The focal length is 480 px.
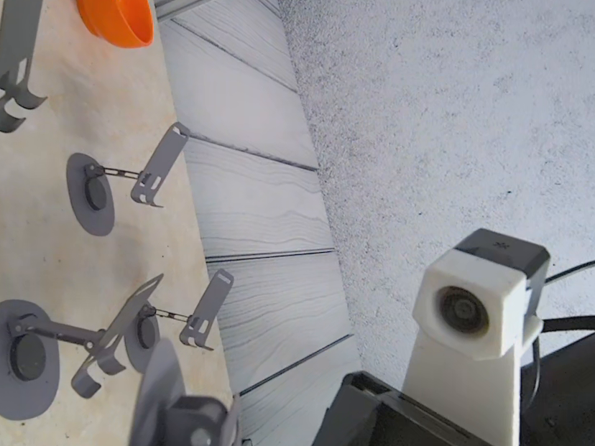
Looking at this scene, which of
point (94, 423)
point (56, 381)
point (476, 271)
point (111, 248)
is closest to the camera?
point (476, 271)

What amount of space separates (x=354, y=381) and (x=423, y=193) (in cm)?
56.4

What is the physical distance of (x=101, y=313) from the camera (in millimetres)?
454

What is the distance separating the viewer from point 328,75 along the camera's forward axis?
0.807 m

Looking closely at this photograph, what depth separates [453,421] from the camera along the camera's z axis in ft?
0.767

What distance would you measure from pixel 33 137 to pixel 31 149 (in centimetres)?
1.3

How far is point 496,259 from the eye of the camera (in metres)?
0.205

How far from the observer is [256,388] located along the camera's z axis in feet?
2.634

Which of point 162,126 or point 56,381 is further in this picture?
point 162,126

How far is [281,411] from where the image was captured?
799 millimetres

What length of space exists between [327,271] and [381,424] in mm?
570

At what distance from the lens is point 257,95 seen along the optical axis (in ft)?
2.695

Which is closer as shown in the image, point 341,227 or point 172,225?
point 172,225

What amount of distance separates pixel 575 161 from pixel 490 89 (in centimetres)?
14.4

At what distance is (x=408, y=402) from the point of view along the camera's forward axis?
23.7cm

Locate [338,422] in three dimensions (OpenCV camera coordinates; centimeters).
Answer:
(1.6, 8.1, 21.5)

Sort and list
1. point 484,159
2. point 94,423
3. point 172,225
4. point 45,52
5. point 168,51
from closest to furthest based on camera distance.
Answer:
1. point 94,423
2. point 45,52
3. point 172,225
4. point 484,159
5. point 168,51

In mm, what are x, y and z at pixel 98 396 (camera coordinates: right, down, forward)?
(-185, 151, 419)

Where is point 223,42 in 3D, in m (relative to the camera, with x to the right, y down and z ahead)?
(-0.131, -0.291, 0.829)

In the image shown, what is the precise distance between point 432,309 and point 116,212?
416 mm

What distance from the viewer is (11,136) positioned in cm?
37.1

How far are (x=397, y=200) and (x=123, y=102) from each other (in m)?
0.432

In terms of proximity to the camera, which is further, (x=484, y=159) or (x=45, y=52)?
(x=484, y=159)
